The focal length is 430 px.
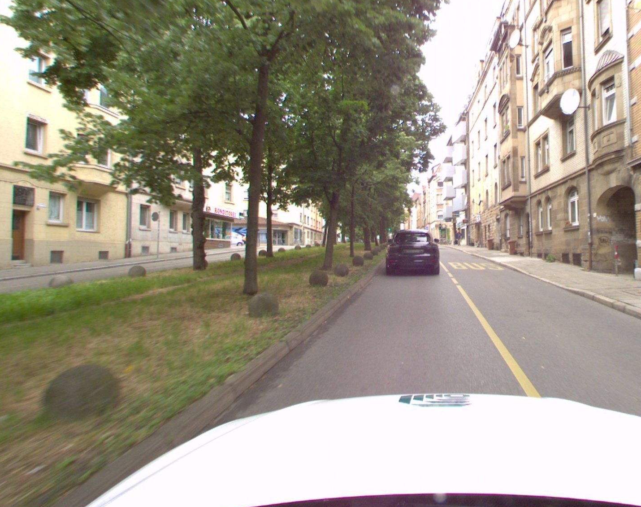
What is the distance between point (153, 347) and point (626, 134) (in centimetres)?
1364

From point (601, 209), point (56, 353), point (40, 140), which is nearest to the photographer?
point (56, 353)

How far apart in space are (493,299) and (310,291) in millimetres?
4205

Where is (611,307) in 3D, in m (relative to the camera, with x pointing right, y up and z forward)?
(6.11, -1.16, 8.05)

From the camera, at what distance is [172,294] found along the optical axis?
1112 centimetres

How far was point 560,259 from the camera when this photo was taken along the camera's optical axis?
1780 cm

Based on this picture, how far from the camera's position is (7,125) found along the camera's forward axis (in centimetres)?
2341

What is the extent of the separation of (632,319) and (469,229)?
4274 centimetres

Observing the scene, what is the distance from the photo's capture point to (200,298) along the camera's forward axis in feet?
31.2

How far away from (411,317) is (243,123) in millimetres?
5350

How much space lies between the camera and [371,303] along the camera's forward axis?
9543 mm

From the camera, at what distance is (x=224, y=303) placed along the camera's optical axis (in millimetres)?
8781

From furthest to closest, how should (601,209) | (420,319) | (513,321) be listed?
(601,209) → (420,319) → (513,321)

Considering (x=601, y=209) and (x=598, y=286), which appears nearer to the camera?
(x=598, y=286)

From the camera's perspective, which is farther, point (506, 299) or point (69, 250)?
point (69, 250)

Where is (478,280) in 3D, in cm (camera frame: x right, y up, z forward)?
(506, -87, 1316)

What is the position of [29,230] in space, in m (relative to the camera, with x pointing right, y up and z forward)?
(-13.17, 1.18, 24.80)

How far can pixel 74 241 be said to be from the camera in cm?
2734

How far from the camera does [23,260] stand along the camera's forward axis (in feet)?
81.0

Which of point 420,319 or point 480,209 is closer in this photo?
point 420,319

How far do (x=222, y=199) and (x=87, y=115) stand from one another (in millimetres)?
36239

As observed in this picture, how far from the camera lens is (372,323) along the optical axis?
7467 millimetres

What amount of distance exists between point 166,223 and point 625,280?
3166 cm
